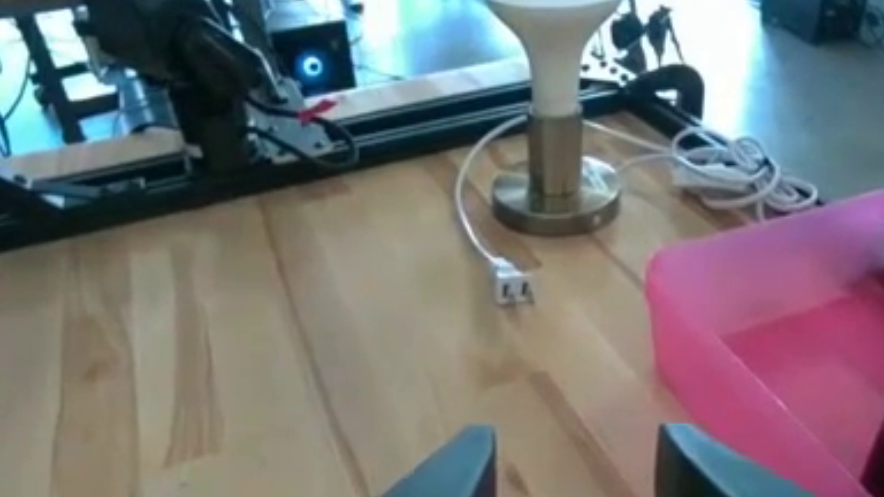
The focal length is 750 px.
To centre the pink tray @ (793, 297) in the shot, which way should the camera pan, right or left?
right

To blur out the part of the pink tray @ (793, 297) for privacy, which half of the image can stay sharp, right or left?
left

